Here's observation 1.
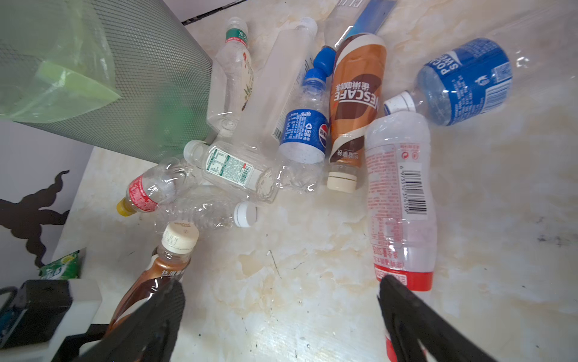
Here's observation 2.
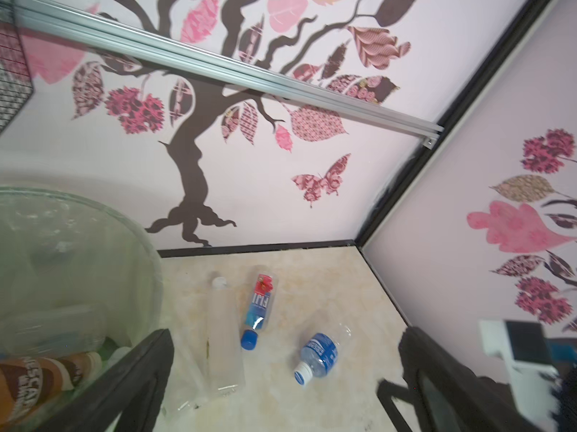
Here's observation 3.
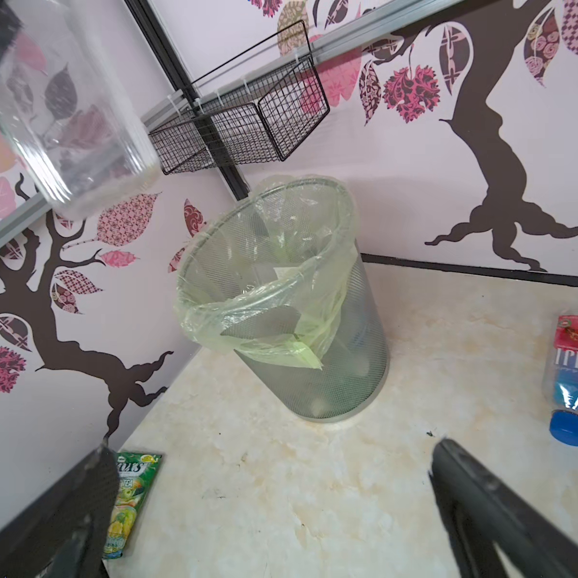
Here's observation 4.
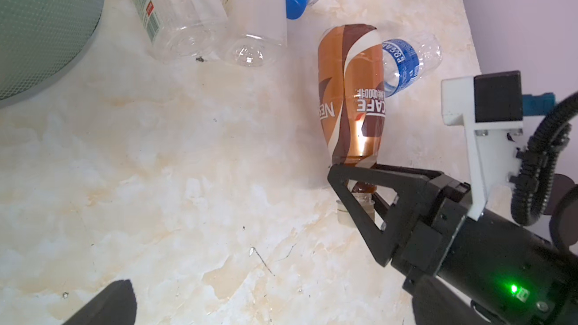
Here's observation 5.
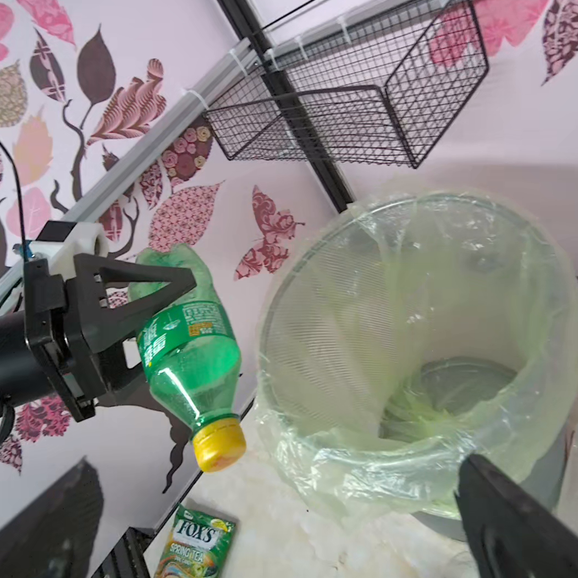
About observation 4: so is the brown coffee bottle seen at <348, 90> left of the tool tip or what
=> No.
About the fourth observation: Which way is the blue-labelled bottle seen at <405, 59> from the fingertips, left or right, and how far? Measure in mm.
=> Right 166 millimetres.
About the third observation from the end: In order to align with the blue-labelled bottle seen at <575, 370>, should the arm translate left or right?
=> Right.
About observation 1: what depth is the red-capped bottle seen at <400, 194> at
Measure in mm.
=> 175 millimetres.
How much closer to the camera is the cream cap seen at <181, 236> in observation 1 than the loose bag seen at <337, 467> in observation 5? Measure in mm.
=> 33 millimetres.
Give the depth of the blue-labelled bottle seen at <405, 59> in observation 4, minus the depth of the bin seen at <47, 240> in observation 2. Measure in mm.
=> 88 millimetres.
